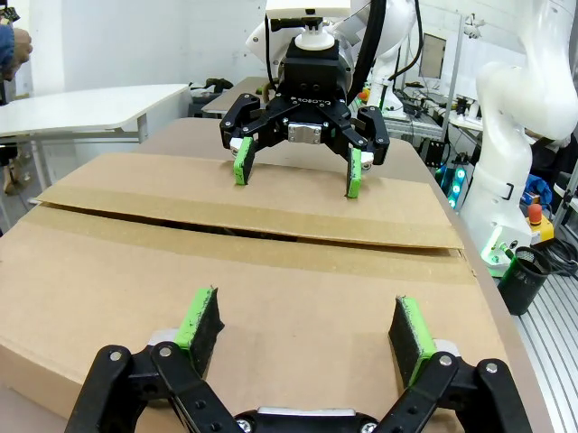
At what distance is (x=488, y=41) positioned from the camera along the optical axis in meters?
2.528

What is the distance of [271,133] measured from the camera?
301 mm

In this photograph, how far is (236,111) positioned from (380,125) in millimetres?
132

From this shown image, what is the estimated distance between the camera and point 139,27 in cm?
182.2

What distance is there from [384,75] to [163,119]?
1837 millimetres

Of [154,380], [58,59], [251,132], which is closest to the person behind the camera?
[154,380]

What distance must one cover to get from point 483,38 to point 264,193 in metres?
3.504

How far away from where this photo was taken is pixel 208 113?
151.1 cm

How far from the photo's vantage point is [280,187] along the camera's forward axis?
265 millimetres

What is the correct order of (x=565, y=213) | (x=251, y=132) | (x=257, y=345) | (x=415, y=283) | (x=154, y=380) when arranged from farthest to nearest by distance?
1. (x=565, y=213)
2. (x=251, y=132)
3. (x=415, y=283)
4. (x=257, y=345)
5. (x=154, y=380)

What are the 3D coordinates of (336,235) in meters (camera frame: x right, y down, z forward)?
(0.031, 0.010, 0.213)

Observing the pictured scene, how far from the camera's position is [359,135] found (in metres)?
0.273

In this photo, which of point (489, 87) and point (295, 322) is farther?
point (489, 87)

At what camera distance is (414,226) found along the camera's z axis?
0.743 ft

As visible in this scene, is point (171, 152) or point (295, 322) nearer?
point (295, 322)

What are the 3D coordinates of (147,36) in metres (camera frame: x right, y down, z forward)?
(-1.034, -1.351, 1.978)

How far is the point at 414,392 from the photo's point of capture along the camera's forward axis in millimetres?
77

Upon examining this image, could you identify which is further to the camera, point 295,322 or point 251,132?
point 251,132

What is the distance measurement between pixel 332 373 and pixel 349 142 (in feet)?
0.650

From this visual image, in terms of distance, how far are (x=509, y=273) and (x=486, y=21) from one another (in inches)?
127.98

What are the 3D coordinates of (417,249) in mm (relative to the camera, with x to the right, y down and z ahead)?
(88, 19, 212)

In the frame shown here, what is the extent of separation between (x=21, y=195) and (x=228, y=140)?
2.194 metres

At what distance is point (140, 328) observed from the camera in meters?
0.142
